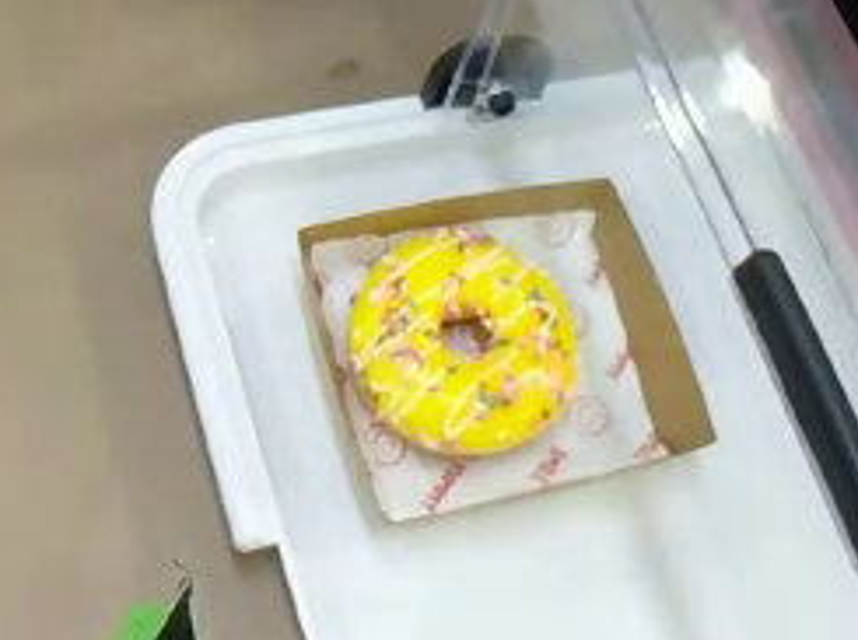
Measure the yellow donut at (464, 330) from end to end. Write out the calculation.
Real size ≈ 9.0 cm
Endpoints: (351, 342), (576, 342)
Size in the image = 576 - 351 = 225 px
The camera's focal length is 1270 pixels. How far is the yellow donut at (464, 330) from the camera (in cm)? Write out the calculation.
Depth = focal length × real size / size in the image = 1270 × 9.0 / 225 = 50.8 cm
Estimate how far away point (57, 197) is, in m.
0.521
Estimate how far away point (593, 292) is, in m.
0.545
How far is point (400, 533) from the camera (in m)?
0.484
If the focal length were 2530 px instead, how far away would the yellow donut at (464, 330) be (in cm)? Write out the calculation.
Depth = focal length × real size / size in the image = 2530 × 9.0 / 225 = 101.2 cm
